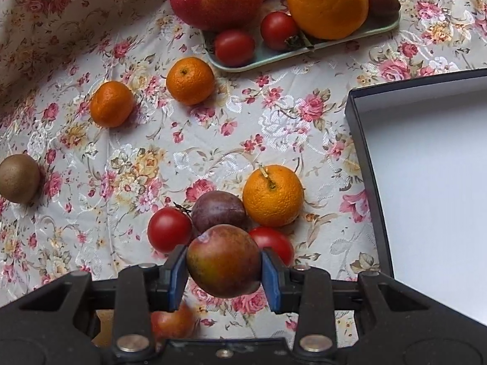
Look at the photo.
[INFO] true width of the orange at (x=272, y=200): 4.1 cm
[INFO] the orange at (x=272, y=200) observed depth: 20.0 cm
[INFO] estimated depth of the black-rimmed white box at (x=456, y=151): 19.8 cm
